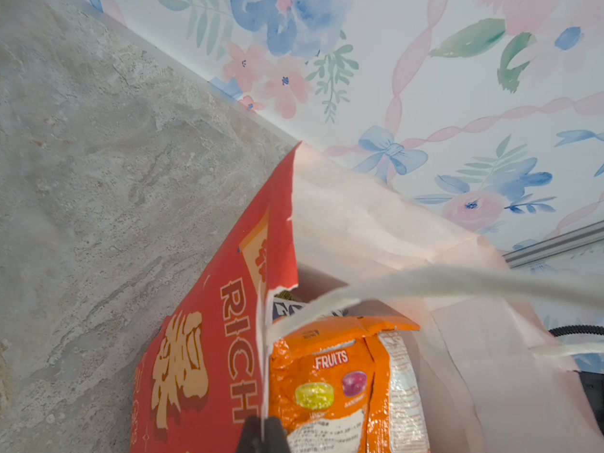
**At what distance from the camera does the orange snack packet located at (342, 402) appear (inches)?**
The depth is 6.5 inches.

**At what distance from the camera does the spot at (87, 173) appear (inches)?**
The depth is 12.4 inches.

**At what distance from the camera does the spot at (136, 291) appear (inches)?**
The depth is 11.9 inches.

